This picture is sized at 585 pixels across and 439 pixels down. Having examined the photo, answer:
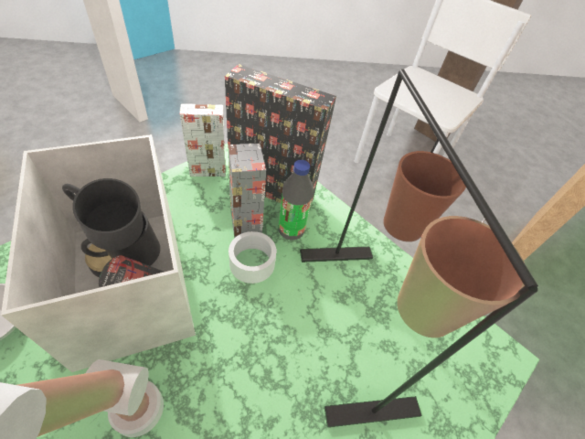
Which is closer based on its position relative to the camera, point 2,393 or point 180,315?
point 2,393

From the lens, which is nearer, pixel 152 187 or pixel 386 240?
pixel 152 187

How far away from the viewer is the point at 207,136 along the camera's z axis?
80.1 centimetres

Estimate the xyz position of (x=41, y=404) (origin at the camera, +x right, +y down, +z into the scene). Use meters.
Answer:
(-0.183, 0.135, 0.257)

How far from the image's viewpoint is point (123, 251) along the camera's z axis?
60.2 centimetres

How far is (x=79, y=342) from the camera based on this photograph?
1.690 ft

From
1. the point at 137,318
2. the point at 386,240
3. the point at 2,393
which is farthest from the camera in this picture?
the point at 386,240

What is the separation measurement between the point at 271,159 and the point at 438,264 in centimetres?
49.5

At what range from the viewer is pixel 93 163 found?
25.06 inches

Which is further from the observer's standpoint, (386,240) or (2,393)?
(386,240)

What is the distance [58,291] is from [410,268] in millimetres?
564

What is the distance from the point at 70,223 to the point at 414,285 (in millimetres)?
700

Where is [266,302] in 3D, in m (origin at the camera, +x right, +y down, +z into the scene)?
(-0.051, 0.163, 0.693)

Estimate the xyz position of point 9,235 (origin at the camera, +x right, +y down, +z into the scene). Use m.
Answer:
(-1.227, 0.069, 1.528)

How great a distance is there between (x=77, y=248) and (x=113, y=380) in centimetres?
41.3

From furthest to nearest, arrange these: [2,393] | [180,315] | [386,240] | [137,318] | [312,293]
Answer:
[386,240]
[312,293]
[180,315]
[137,318]
[2,393]

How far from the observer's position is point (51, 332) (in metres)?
0.471

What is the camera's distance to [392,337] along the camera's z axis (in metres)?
0.675

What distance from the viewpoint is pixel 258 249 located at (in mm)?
770

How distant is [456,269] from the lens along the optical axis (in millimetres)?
348

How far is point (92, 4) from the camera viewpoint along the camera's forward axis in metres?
1.754

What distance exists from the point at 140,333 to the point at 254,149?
0.375 metres

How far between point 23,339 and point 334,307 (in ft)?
1.812
